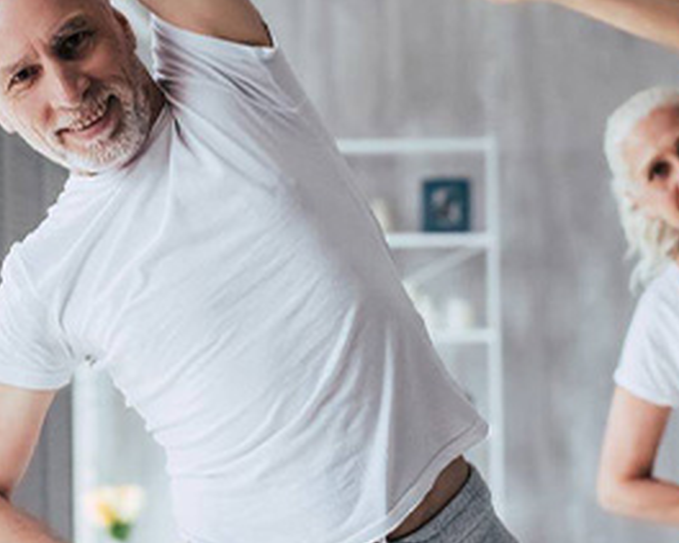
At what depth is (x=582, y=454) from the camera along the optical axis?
21.9ft

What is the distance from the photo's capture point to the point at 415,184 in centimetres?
668

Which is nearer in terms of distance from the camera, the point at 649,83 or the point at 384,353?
the point at 384,353

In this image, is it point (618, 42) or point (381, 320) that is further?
point (618, 42)

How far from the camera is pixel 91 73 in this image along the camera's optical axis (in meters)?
1.54

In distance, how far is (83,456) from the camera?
660 centimetres

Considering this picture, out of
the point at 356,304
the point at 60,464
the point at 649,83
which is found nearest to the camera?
the point at 356,304

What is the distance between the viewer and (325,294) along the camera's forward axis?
1519mm

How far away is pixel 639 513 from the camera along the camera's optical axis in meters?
2.90

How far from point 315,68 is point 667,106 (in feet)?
13.5

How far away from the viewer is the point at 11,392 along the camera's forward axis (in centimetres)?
168

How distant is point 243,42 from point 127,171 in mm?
164

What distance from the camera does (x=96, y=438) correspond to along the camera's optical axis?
22.0ft

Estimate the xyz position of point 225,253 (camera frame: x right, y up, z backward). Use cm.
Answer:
(-10, 2, -153)

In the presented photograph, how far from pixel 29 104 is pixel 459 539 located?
56 cm

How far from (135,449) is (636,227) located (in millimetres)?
4338

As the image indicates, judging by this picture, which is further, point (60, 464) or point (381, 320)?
point (60, 464)

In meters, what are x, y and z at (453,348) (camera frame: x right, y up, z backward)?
(0.45, -0.30, -6.79)

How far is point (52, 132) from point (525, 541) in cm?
534

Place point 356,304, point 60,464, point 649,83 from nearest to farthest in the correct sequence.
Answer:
point 356,304, point 60,464, point 649,83

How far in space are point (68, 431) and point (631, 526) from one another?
2.79 m

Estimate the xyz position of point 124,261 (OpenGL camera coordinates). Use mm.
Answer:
(-197, 9, -1576)

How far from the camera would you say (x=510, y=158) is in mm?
6726
